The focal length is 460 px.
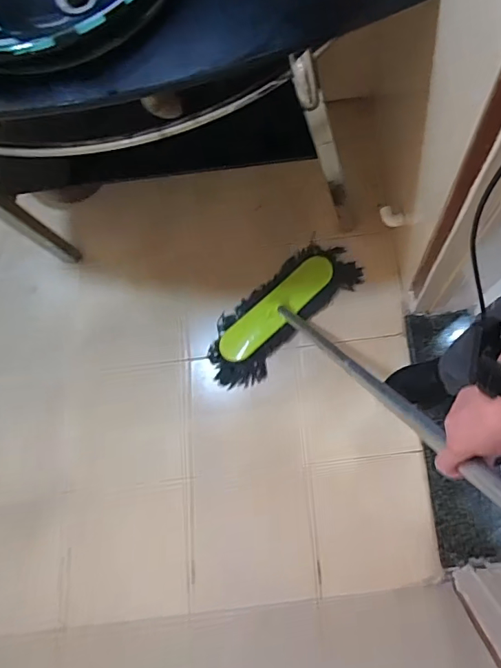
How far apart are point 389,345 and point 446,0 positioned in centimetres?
84.3

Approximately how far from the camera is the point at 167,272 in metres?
1.338

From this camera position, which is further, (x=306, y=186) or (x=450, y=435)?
(x=306, y=186)

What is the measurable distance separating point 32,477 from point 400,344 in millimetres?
997

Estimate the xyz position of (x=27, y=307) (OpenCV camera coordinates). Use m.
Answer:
(-0.571, -0.096, 1.453)

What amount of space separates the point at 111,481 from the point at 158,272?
1.808ft

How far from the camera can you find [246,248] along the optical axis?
4.452 feet

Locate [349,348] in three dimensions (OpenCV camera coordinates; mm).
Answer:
(291, 28, 1225)

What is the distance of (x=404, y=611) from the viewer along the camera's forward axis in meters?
1.075

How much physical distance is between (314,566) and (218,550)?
0.245 meters

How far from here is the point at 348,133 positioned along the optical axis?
4.354 ft

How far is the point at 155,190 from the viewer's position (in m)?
1.276

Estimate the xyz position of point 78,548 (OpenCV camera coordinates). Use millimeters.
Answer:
(-380, 510, 1319)

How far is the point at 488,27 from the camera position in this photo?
560 mm

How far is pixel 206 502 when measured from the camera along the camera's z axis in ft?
4.256

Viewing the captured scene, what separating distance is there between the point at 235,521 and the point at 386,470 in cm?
43.6

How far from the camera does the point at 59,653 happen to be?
1.269m

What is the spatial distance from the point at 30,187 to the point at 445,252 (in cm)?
87.4

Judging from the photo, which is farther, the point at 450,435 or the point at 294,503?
the point at 294,503

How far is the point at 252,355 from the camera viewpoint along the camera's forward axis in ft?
4.166
